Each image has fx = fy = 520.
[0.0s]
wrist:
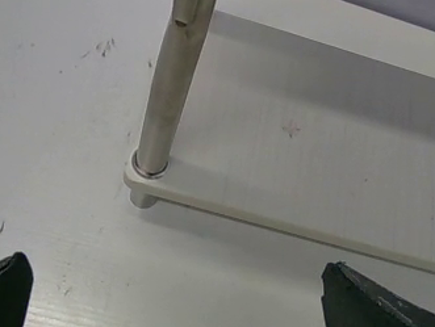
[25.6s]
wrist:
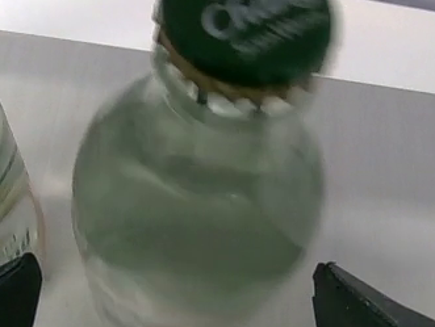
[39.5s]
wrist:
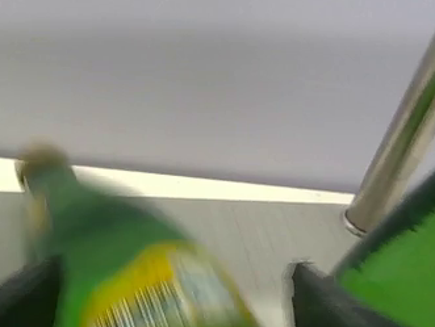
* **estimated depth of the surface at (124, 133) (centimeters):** 41
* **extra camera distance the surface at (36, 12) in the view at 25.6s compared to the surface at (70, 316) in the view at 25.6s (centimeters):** 15
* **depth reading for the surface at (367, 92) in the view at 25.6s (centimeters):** 29
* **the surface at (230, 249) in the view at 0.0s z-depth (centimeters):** 46
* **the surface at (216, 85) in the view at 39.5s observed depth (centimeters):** 40
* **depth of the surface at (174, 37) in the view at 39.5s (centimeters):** 37
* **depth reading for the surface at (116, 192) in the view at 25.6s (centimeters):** 12
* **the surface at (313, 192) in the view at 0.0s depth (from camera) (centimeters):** 43
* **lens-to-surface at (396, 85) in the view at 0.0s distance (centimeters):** 51
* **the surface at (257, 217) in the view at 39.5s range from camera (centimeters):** 31
